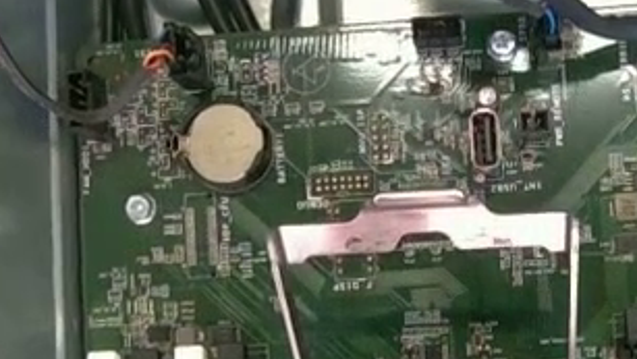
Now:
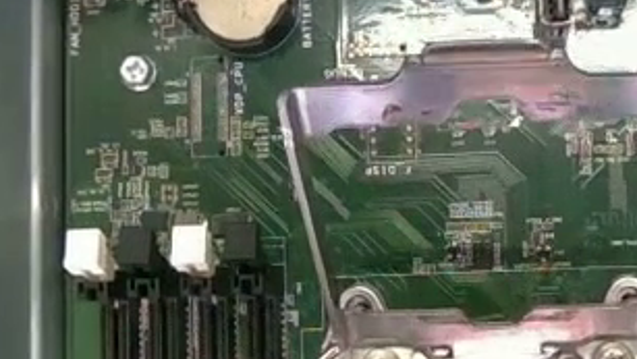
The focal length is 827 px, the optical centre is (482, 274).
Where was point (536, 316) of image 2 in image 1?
out of view
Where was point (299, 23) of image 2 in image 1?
[274, 163]
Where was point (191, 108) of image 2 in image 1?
[186, 238]
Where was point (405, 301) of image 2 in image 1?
out of view
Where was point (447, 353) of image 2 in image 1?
out of view
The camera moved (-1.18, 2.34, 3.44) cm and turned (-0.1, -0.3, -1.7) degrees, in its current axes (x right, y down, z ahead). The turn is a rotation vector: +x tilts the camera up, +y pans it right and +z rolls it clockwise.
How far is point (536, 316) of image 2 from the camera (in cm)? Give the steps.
In image 1: out of view, so can't triangulate
Estimated depth: about 16.9 cm
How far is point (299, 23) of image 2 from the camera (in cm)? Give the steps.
In image 1: (274, 163)
Lens distortion: small
With the camera's turn undone = (274, 163) rotated by (0.1, 0.3, 1.7) degrees = (282, 156)
Disparity in y = 156 - 23 = 133 px
Pixels from centre = 156 - 274 = -118 px
Depth = (focal length * move down - pixels from centre * move ahead) / disparity = (827 * 2.34 - (-118) * 3.44) / 133 = (1935.18 - (-405.92)) / 133 = 2341.1 / 133 = 17.6 cm
